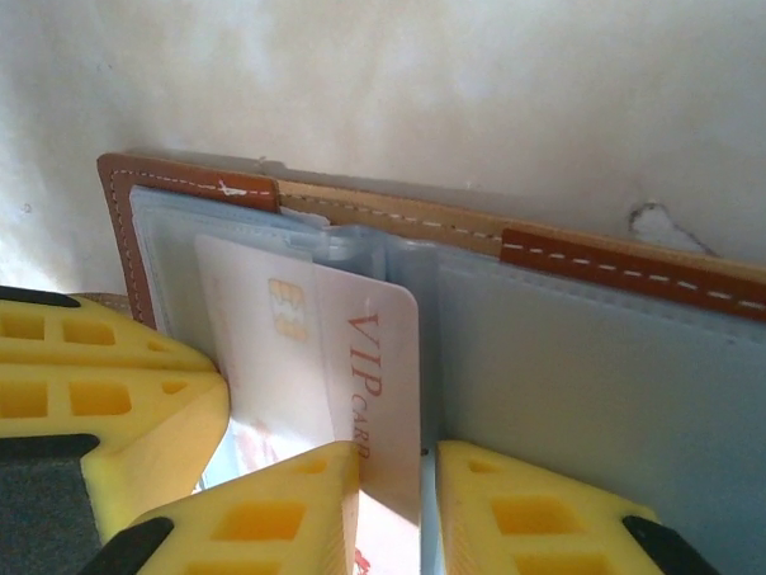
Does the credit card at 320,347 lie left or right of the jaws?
Left.
